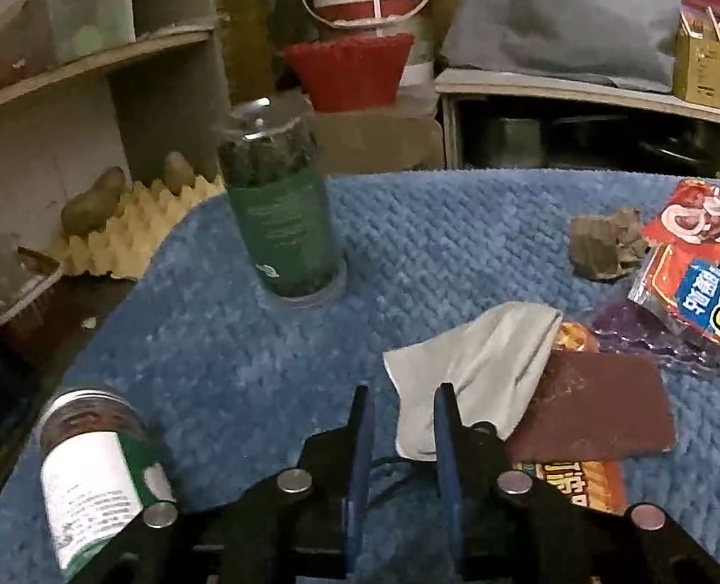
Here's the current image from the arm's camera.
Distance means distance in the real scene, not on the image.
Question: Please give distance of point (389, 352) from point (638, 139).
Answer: 80.0 centimeters.

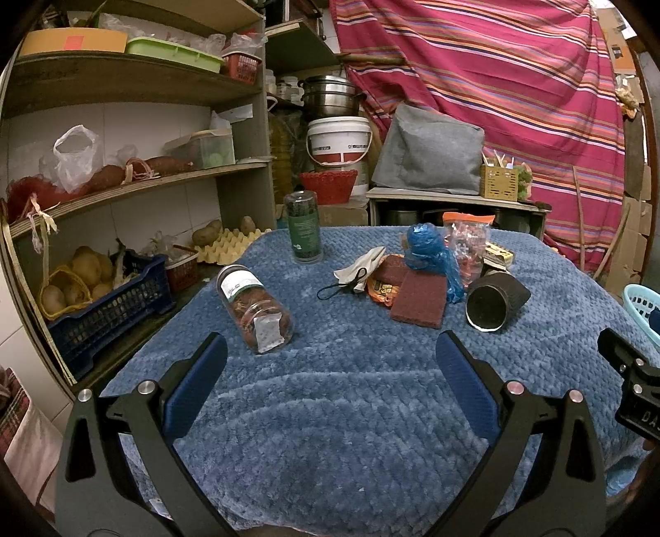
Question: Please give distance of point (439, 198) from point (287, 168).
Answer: 66.2 centimeters.

